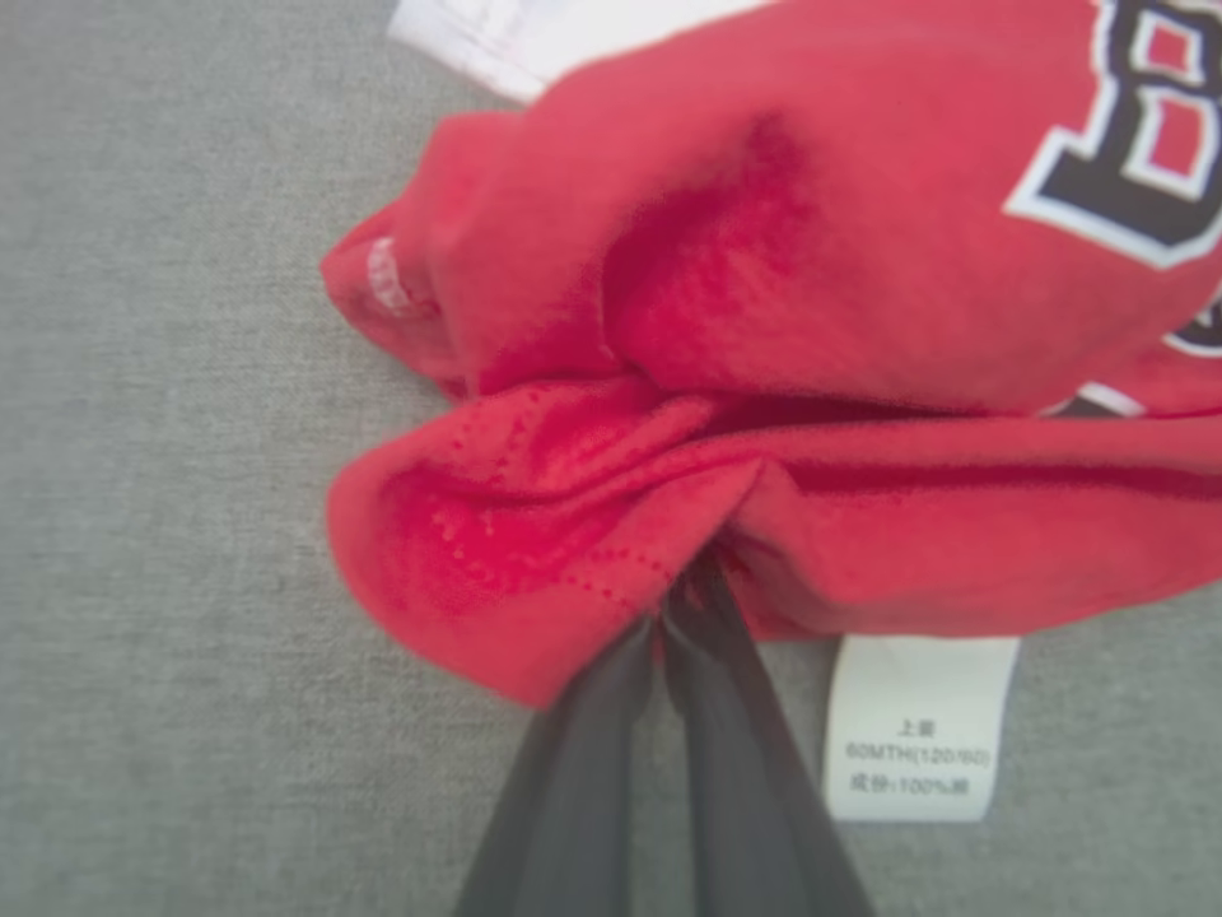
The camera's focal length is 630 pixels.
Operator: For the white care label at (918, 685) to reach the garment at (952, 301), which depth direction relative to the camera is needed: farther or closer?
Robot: closer
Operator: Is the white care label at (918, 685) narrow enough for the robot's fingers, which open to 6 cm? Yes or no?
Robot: yes
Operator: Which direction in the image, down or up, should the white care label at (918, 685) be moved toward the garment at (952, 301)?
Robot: up
